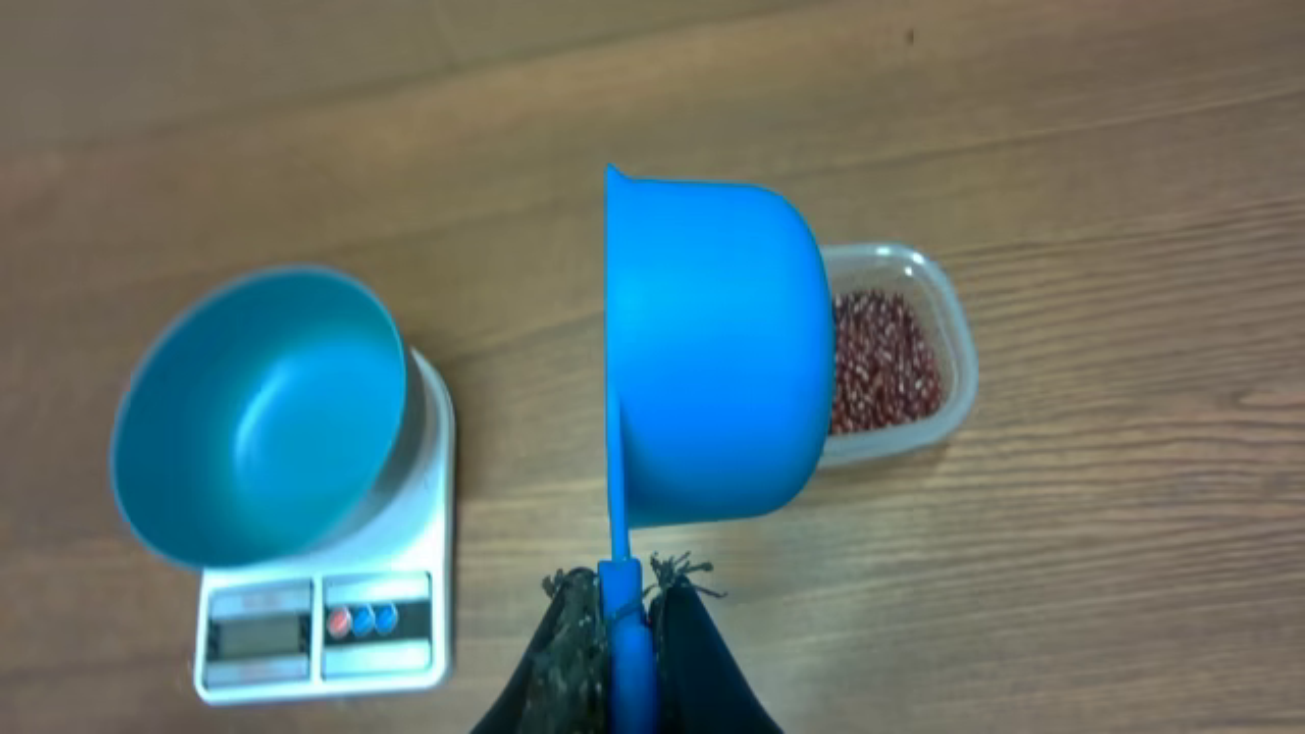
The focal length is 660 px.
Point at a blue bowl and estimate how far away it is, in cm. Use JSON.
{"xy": [259, 410], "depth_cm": 41.8}
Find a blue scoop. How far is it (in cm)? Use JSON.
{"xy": [718, 286], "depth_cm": 10.4}
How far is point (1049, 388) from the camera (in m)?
0.397
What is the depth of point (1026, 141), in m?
0.466
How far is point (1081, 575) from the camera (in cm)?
35.6
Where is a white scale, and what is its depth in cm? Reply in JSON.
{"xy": [323, 620], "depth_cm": 38.3}
